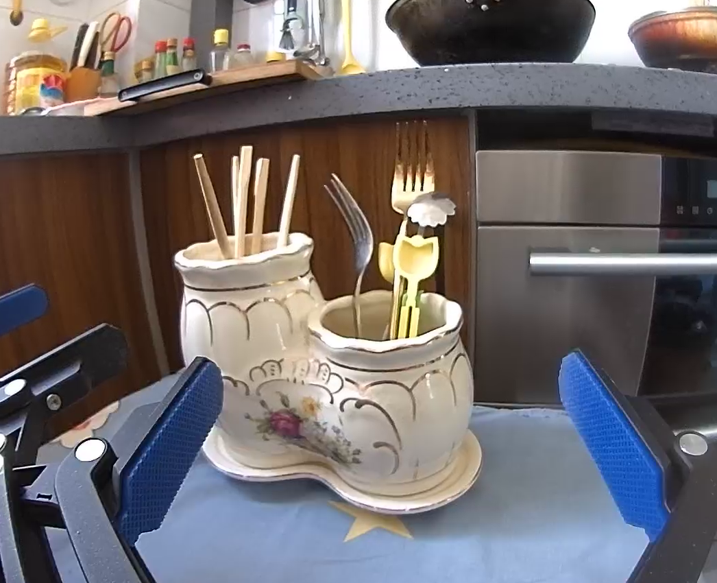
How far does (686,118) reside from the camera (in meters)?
0.308

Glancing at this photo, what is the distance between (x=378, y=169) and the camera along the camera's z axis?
0.436 meters

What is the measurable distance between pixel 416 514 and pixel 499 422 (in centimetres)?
10.3

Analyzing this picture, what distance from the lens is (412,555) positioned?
0.195 m

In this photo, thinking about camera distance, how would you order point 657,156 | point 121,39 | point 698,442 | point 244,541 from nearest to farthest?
1. point 698,442
2. point 244,541
3. point 657,156
4. point 121,39

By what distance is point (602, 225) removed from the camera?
37.8cm

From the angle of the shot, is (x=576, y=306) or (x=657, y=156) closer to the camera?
(x=657, y=156)

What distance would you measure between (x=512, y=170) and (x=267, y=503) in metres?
0.364

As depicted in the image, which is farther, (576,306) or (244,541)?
(576,306)

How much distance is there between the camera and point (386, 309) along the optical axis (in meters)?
0.255

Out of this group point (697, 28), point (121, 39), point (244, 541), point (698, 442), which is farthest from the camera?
point (121, 39)

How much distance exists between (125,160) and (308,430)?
51.4 centimetres

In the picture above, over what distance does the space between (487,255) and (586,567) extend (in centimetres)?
32.4

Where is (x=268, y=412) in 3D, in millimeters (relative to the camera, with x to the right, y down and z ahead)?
(-50, 67, 223)

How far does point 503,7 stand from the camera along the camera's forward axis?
0.454 metres

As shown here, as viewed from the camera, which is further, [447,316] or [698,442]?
[447,316]

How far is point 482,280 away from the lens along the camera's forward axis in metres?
0.435

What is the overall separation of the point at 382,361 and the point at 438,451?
0.204 ft

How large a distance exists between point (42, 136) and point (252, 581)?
486 mm

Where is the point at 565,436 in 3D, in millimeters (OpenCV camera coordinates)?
(145, 108, 265)

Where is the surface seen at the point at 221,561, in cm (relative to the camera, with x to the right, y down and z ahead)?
(-7.7, 15.0, 19.0)

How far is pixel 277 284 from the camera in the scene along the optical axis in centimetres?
22.0

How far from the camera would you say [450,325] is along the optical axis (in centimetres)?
20.2
